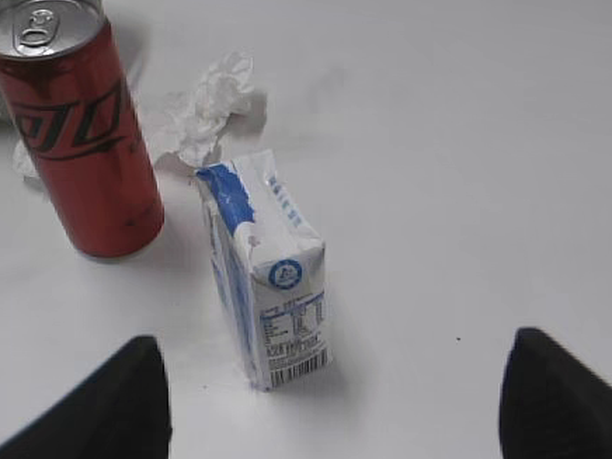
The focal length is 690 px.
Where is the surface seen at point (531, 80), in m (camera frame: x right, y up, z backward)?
(0.166, 0.110, -0.504)

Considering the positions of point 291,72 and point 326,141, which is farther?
point 291,72

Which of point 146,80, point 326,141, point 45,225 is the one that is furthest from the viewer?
point 146,80

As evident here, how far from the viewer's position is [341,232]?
1.362 feet

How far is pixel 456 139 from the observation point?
1.529 feet

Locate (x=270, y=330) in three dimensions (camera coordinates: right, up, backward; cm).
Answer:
(-1.6, -4.5, -30.4)

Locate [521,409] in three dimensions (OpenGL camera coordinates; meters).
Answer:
(0.035, -0.029, -0.109)

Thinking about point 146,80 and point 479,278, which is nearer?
point 479,278

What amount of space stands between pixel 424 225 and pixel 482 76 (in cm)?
15.6

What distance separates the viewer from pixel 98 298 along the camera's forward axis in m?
0.389

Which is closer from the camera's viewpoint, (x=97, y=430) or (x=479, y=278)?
(x=97, y=430)

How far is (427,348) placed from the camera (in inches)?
14.22

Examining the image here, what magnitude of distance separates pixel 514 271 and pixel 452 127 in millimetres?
127

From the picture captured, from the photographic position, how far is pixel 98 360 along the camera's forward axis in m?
0.363

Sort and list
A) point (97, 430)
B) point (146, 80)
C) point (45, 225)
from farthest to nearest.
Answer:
point (146, 80) → point (45, 225) → point (97, 430)

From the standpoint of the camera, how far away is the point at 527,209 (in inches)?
16.66

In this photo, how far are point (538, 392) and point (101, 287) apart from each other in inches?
12.95

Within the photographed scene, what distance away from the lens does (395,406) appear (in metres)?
0.340

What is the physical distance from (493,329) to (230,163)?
0.169 m

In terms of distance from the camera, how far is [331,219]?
0.422m

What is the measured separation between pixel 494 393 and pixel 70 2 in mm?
275

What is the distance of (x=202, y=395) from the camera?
13.70 inches

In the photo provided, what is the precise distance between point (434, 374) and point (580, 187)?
171mm
